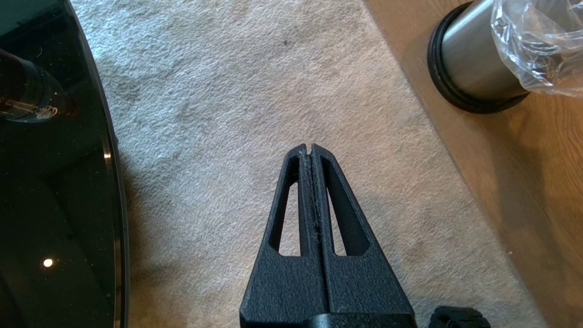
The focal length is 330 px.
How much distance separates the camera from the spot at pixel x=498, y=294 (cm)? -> 66.6 centimetres.
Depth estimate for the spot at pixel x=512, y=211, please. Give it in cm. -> 68.4 centimetres.
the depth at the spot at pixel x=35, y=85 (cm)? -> 20.9 centimetres.
